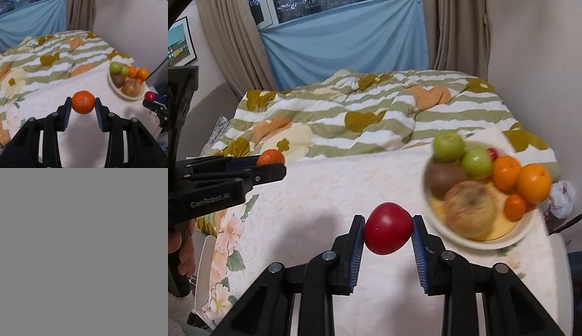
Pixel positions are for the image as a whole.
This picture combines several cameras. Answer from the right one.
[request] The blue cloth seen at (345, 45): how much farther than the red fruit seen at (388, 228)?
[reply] 108.9 cm behind.
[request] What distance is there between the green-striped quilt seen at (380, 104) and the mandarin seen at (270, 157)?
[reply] It comes to 73.3 cm.
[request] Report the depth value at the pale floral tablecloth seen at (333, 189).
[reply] 32.0 cm.
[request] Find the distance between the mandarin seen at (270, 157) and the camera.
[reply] 17.1 cm, roughly.
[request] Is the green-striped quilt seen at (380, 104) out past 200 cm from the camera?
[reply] No
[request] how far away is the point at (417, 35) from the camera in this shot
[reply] 111.0 cm.
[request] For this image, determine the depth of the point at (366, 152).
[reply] Maybe 56.8 cm.
